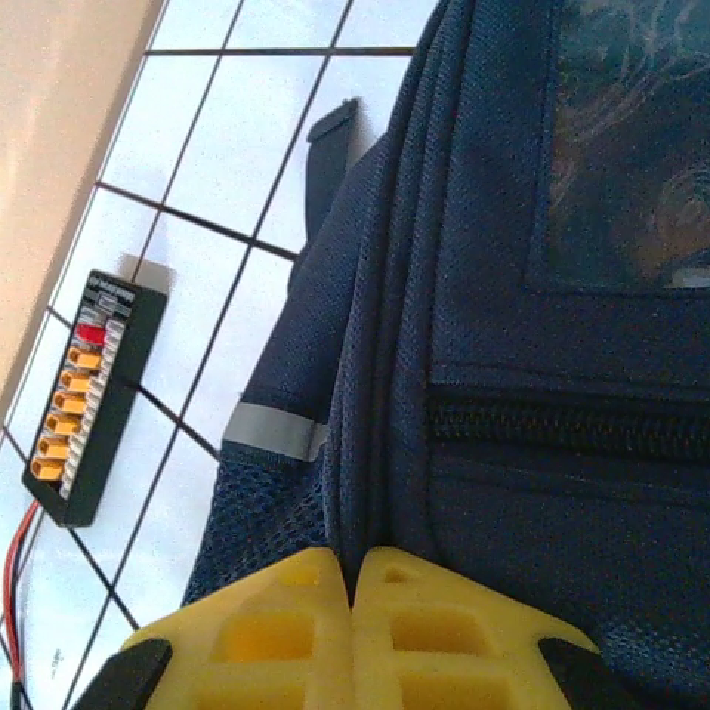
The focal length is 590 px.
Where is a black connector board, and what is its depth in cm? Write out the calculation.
Location: (102, 366)
Edges: (51, 519), (129, 283)
Size in the image = √((129 - 51)² + (519 - 283)²) = 249 px
Real size ≈ 14.2 cm
Distance from the camera = focal length · real size / size in the image = 590 · 14.2 / 249 = 33.6 cm
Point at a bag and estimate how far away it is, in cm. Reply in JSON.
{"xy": [474, 406], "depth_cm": 9.0}
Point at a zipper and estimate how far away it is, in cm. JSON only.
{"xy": [533, 428], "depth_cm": 8.8}
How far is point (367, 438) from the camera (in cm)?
9.0
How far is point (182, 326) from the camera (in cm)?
31.9
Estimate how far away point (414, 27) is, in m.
0.251
